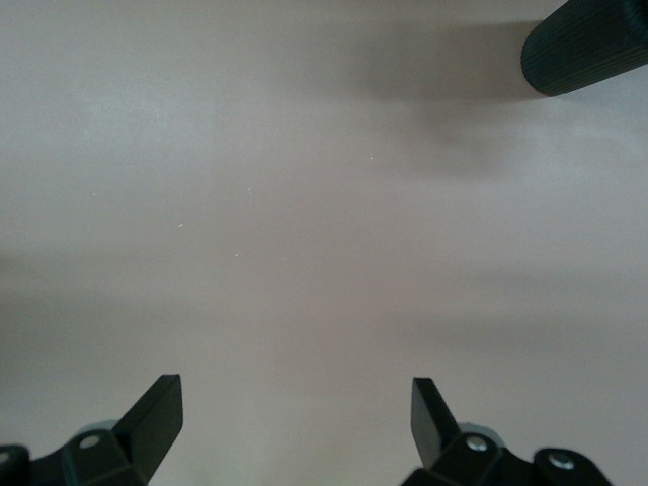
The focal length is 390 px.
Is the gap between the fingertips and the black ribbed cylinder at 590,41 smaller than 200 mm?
No.
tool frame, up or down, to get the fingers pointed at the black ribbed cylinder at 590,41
Up.
